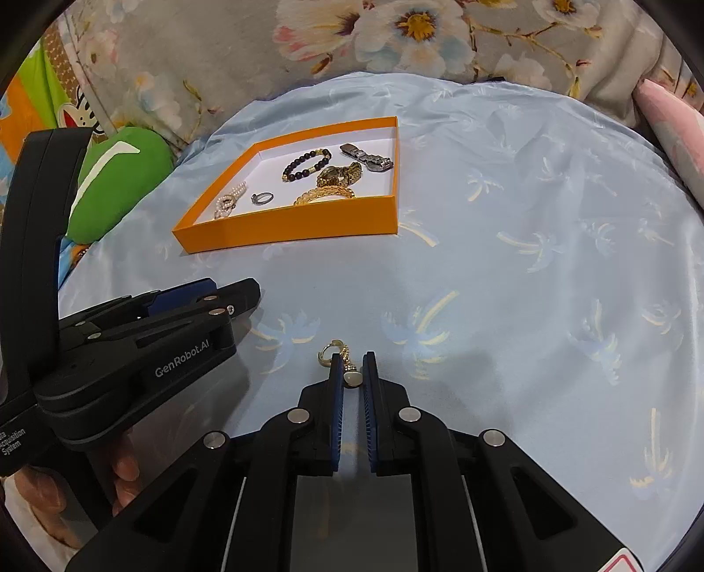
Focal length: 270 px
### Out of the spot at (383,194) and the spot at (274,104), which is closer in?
the spot at (383,194)

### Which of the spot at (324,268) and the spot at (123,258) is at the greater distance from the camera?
the spot at (123,258)

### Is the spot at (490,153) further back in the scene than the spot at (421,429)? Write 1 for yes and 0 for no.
1

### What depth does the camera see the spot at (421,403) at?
113 mm

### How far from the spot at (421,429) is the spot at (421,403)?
44 mm

